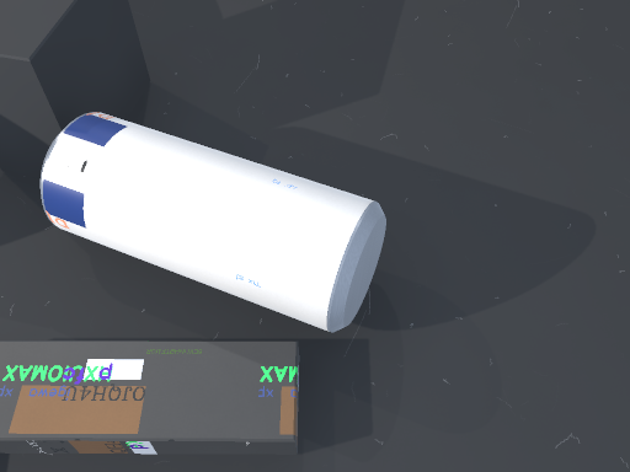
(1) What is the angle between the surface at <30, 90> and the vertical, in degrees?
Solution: 0
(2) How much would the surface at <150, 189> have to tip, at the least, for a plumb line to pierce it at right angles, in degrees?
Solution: 28
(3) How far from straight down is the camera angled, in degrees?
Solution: 36
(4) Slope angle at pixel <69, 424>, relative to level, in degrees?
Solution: 0
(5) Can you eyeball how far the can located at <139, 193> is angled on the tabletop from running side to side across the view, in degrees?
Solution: 24
